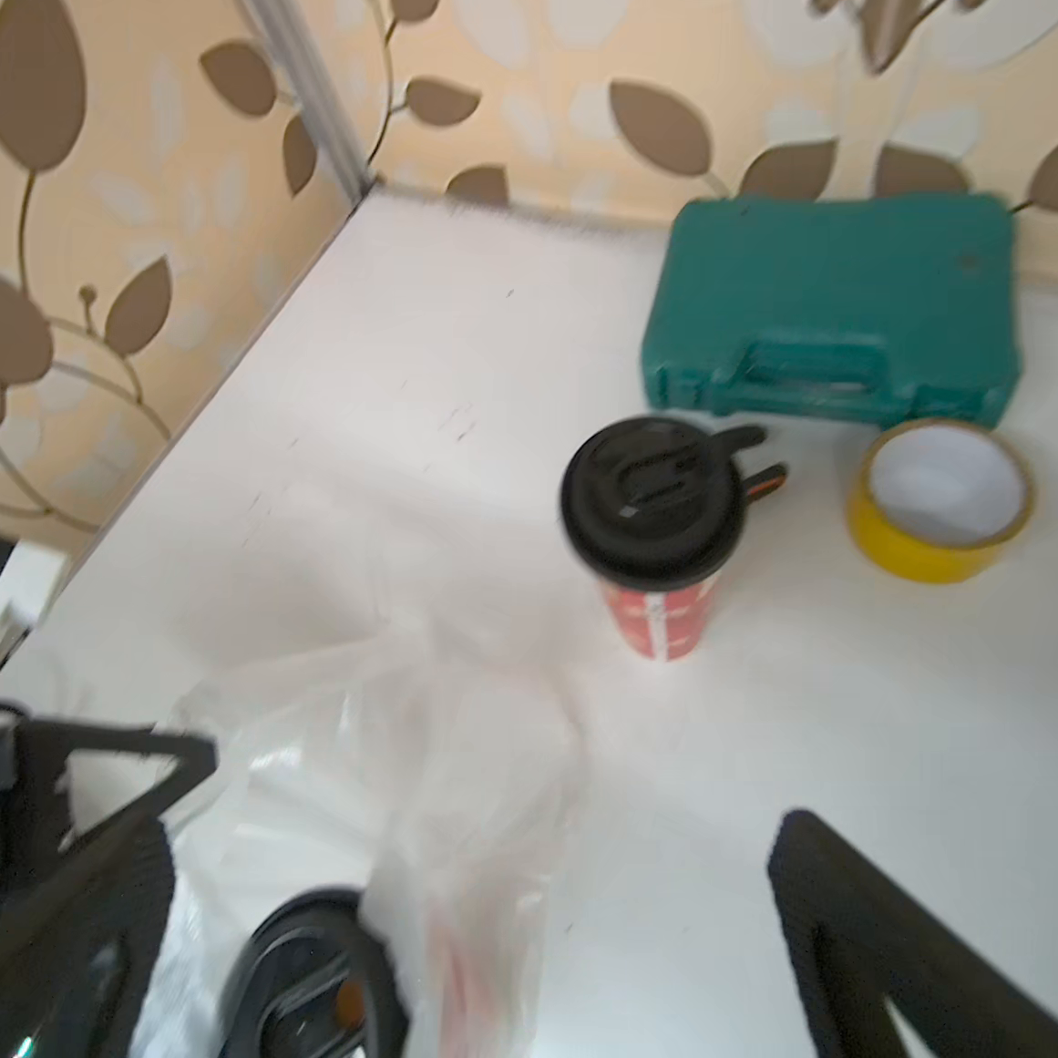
### I'm about to grab the black lid. How wide is it?
About 8.3 centimetres, judging by the image.

